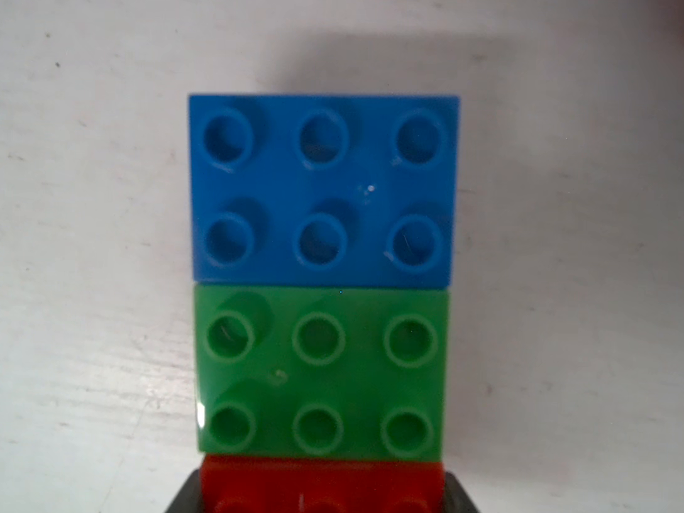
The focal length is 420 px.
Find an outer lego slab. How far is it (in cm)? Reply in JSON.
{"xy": [322, 178], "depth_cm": 7.4}
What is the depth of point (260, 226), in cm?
7.5
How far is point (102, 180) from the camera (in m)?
0.110
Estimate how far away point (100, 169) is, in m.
0.110
